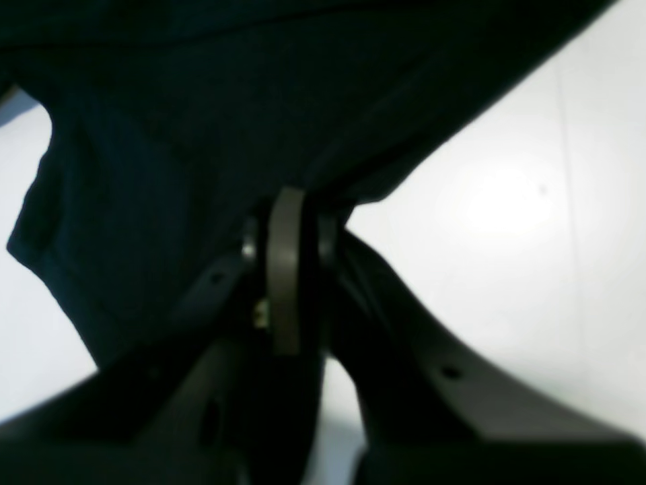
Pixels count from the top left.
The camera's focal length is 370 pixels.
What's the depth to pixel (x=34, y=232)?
7.4 in

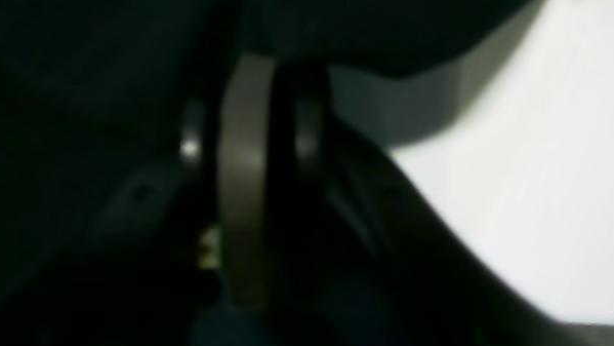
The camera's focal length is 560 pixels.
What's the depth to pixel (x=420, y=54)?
5.7 in

